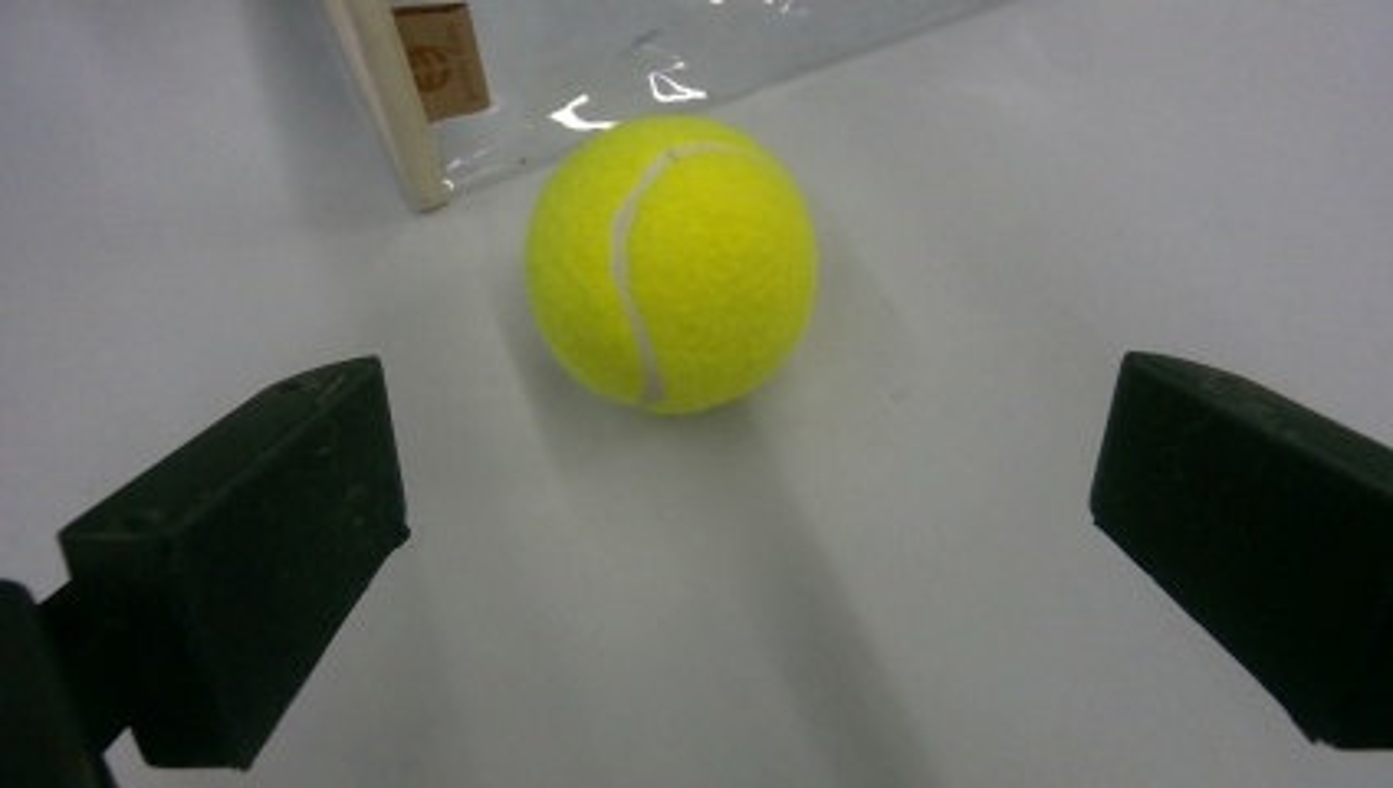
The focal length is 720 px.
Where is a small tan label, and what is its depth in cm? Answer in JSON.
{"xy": [435, 57], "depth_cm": 17.5}
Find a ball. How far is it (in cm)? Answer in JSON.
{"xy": [675, 261], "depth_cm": 13.3}
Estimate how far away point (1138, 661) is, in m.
0.162
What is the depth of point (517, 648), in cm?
16.3
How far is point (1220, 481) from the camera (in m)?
0.072
